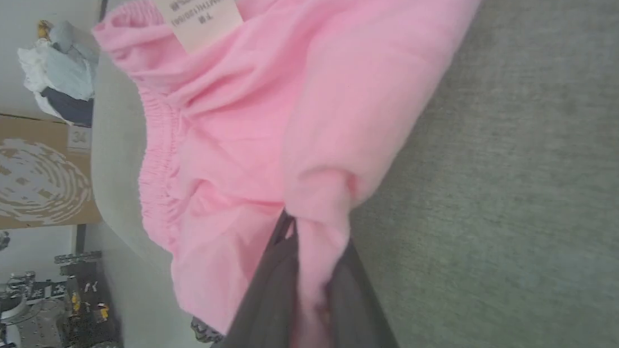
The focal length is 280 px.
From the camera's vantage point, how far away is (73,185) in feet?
3.714

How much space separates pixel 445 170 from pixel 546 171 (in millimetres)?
31

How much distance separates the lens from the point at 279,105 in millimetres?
143

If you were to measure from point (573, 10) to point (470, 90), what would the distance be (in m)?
0.037

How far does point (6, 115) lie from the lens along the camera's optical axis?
0.949 m

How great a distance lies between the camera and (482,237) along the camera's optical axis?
0.343 feet

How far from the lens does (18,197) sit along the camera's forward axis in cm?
99.3

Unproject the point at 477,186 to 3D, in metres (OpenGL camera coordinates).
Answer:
(0.062, -0.005, -0.105)

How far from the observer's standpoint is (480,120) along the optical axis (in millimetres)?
104

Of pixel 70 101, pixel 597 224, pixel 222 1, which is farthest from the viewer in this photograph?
pixel 70 101

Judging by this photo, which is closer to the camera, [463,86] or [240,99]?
[463,86]

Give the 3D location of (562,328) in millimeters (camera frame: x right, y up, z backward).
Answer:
(85, -52, -92)

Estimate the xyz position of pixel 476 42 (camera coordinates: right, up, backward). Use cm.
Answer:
(6.2, 4.9, -10.4)

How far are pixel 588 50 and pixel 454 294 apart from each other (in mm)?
95

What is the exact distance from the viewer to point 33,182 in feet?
3.361

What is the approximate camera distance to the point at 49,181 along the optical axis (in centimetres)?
106.7

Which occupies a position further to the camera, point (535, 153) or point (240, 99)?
point (240, 99)

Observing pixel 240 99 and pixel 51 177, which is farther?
pixel 51 177

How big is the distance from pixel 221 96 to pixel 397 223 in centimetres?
11.6

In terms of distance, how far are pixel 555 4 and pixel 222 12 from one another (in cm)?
14.4

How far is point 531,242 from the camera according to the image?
0.315 feet

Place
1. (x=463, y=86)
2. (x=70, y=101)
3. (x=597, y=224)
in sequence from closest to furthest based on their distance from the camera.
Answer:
(x=597, y=224) < (x=463, y=86) < (x=70, y=101)
